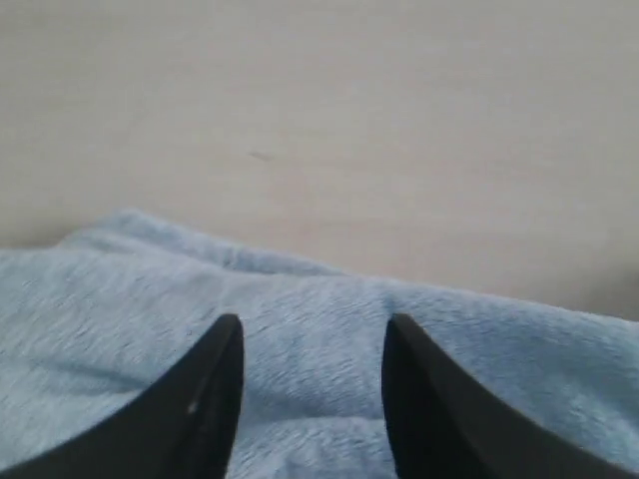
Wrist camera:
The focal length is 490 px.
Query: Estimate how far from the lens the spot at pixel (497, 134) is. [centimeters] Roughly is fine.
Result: Estimated at 36 cm.
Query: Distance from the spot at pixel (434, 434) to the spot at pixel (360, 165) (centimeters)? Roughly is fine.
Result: Best guess: 28 cm.
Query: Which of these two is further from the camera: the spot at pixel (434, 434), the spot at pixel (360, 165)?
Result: The spot at pixel (360, 165) sits farther back.
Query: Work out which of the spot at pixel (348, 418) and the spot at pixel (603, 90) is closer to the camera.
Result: It's the spot at pixel (348, 418).
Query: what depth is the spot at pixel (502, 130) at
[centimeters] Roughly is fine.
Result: Roughly 36 cm from the viewpoint.
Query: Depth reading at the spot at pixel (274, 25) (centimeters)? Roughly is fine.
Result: 43 cm, roughly.
